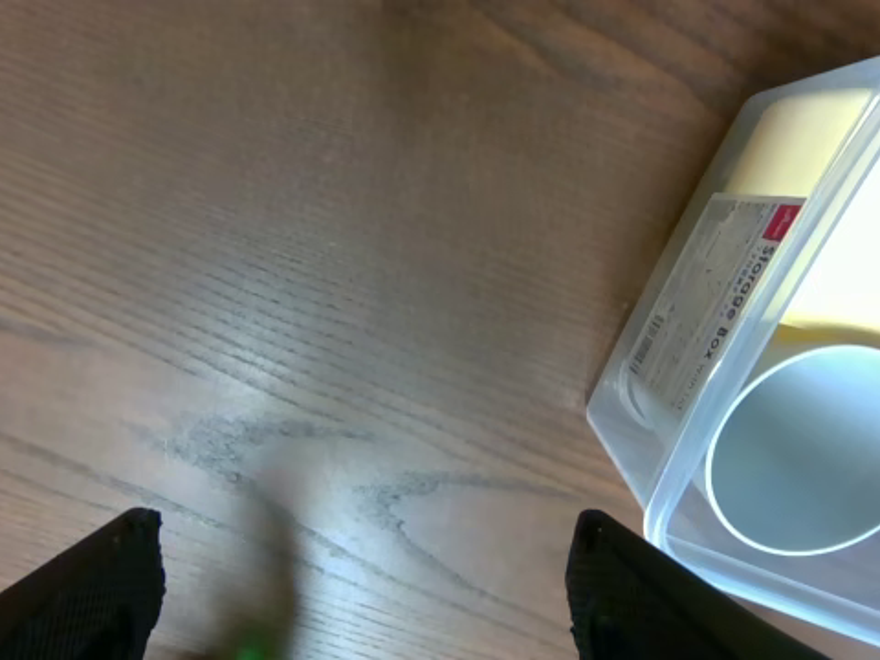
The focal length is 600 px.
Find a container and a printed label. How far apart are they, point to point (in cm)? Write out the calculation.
Container: at (847, 604), depth ≈ 20.9 cm
Printed label: at (745, 222), depth ≈ 20.9 cm
Offset across the image ≈ 14.0 cm
Depth offset = 20.9 - 20.9 = 0.0 cm
Distance = √(offset across the image² + depth offset²) = √(14.0² + 0.0²) = 14.0 cm
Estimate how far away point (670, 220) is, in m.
0.263
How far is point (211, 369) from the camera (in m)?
0.284
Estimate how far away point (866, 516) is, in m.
0.205
